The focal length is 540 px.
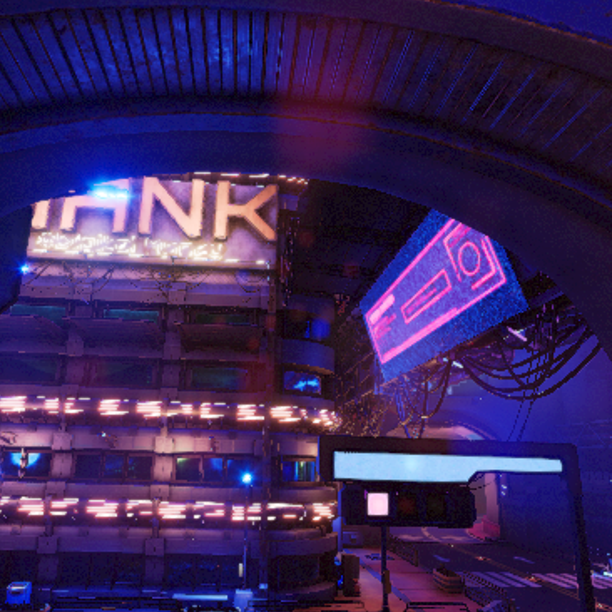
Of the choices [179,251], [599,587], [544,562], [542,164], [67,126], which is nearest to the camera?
[67,126]

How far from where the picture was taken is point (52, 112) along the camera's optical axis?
6.73m

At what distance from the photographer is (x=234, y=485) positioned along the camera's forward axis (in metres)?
27.0

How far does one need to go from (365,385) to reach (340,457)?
22996 millimetres

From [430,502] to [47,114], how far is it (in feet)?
31.1

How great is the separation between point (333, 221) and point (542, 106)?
14363 millimetres

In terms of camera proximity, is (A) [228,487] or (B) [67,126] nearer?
(B) [67,126]

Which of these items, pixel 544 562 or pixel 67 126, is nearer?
pixel 67 126

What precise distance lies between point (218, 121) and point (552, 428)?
168 feet

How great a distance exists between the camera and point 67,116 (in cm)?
674

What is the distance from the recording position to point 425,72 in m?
6.53

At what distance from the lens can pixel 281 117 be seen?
23.5ft

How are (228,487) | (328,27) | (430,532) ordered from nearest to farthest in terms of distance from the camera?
1. (328,27)
2. (228,487)
3. (430,532)

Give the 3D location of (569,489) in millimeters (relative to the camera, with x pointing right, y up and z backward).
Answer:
(5242, -3669, -11132)

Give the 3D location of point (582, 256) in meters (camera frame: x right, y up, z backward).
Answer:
(4.62, 0.84, -9.29)

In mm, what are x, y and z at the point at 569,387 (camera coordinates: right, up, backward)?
(24720, -7639, -52362)

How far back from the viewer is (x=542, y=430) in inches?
2045

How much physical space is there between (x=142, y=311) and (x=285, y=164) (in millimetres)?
21368

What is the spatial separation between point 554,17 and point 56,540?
2783cm

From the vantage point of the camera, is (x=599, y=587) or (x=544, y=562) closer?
(x=599, y=587)

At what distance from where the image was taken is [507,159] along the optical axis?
24.1 feet

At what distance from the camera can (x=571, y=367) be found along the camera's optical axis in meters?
52.7

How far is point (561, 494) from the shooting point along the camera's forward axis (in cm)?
5051
